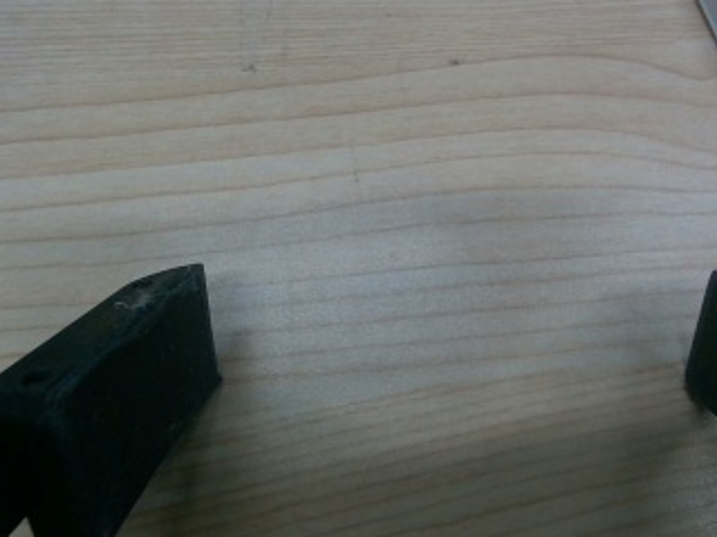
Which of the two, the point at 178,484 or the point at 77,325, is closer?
the point at 77,325

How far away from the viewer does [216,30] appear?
0.465ft

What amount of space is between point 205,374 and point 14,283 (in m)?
0.059

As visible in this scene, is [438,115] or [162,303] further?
[438,115]

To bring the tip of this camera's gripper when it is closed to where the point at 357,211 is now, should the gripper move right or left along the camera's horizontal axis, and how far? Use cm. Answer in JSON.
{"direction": "left", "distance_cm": 2.1}

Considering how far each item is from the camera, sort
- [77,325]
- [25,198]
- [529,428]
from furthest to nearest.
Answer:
[25,198] → [529,428] → [77,325]

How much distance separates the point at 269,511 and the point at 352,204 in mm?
65

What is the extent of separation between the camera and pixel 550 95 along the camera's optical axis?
123mm

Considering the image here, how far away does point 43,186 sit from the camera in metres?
0.123

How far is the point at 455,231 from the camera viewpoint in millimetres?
108

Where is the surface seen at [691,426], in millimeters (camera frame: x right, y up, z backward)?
(64, -30, -87)

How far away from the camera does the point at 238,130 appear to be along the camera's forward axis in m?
0.126

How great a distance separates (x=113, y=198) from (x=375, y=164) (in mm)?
62

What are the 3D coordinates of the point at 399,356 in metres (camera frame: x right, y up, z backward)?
(0.009, -0.018, -0.098)

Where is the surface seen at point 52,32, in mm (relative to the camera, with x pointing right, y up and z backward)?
(-86, 67, -146)

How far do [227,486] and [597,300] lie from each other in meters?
0.082

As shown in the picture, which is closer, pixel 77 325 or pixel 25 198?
pixel 77 325

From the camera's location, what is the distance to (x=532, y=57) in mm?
129

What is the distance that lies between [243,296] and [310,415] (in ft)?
0.096

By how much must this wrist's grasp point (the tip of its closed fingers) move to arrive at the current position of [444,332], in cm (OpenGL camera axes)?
(-0.3, -0.6, 1.3)

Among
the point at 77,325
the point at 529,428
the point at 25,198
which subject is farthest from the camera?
the point at 25,198

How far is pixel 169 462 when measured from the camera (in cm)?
9.4

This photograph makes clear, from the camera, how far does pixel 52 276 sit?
0.370 feet

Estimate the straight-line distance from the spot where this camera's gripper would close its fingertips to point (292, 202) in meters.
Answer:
0.043

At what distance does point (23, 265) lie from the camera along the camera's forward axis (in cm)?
11.5

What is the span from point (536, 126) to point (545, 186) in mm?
18

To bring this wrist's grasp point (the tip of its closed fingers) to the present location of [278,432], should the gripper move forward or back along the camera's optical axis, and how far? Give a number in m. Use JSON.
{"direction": "back", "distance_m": 0.018}
